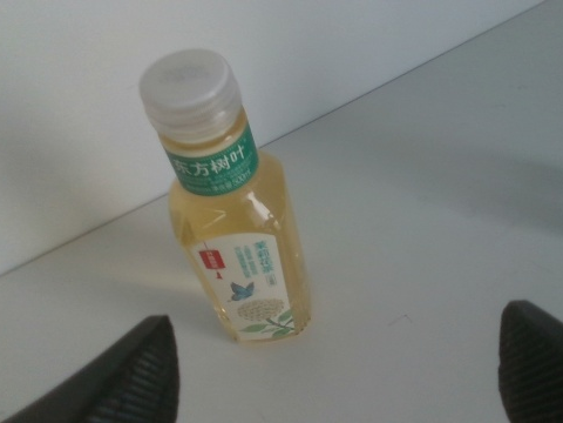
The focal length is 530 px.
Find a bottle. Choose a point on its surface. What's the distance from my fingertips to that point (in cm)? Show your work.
Where the fingertips would meet: at (348, 342), depth ~ 11.9 cm
Bottle: at (230, 207), depth ~ 24.8 cm
Ahead = object depth - fingertip depth = 24.8 - 11.9 = 12.9 cm
Right of the fingertips ~ -5.1 cm
Down from the fingertips ~ -3.2 cm
Distance = sqrt(ahead**2 + right**2 + down**2) = sqrt(12.9**2 + (-5.1)**2 + (-3.2)**2) = 14.2 cm
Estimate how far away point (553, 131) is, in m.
0.46
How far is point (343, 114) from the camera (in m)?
0.50
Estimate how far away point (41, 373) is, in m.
0.36
